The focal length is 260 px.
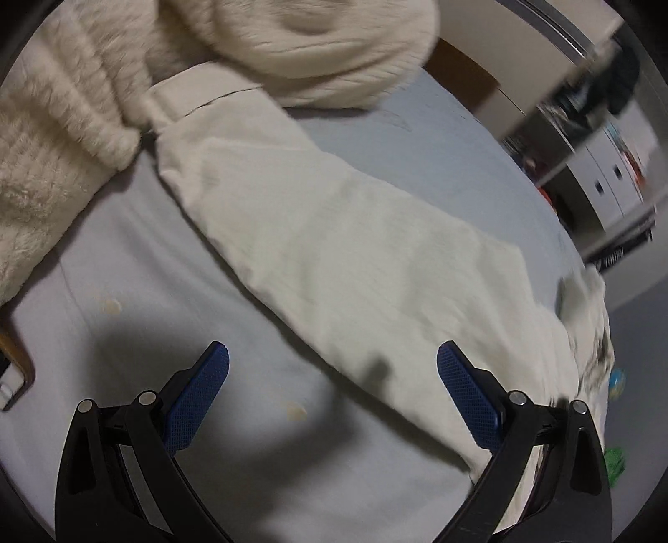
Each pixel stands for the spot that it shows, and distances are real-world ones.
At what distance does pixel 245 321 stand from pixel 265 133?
0.152 m

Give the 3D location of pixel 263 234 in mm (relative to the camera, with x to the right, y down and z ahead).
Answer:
(-43, -25, 152)

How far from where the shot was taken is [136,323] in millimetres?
111

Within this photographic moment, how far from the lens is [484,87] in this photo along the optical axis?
2.152 ft

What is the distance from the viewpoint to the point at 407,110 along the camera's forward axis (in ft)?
1.477

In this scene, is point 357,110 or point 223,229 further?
point 357,110

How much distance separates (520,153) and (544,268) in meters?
1.374

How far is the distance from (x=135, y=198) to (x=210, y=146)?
6.8cm

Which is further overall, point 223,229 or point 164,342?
point 223,229

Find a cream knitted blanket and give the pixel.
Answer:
[84, 125]

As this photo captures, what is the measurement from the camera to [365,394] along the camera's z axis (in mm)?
153

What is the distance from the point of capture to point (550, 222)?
0.604 meters

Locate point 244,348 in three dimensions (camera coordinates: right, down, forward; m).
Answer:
(-0.051, 0.042, 0.136)

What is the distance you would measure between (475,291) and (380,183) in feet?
0.413

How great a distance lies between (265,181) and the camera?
0.170 metres

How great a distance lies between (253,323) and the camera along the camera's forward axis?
0.144 metres

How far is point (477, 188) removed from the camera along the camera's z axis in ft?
1.320

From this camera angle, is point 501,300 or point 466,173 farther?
point 466,173
